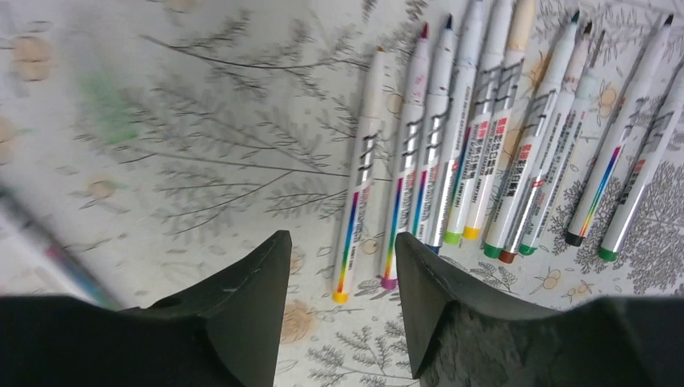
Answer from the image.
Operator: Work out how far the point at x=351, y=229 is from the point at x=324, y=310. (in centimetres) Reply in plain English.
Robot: Estimated: 5.3 centimetres.
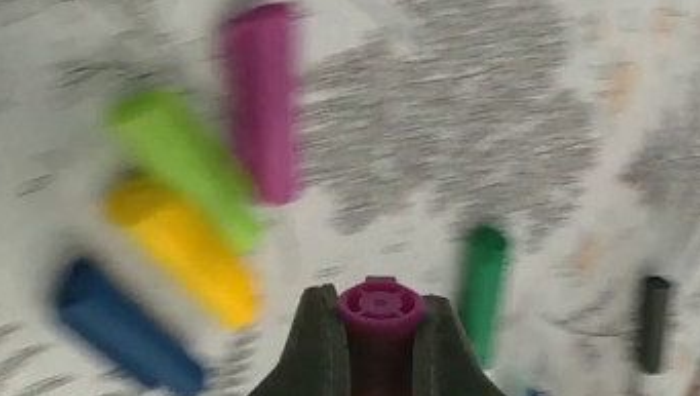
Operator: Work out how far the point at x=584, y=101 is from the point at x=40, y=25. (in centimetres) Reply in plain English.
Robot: Estimated: 16.3 centimetres.
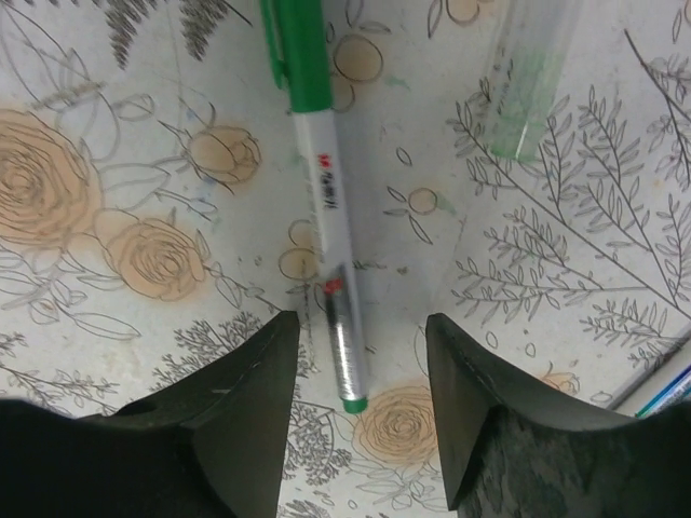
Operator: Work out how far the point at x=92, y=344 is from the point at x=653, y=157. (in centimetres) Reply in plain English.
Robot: Estimated: 18.4 centimetres.
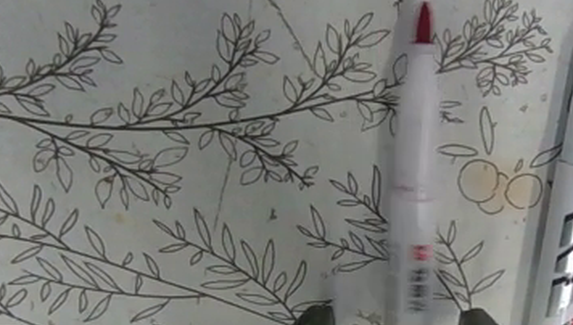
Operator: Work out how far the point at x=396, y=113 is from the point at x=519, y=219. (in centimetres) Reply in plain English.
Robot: Estimated: 3.6 centimetres.
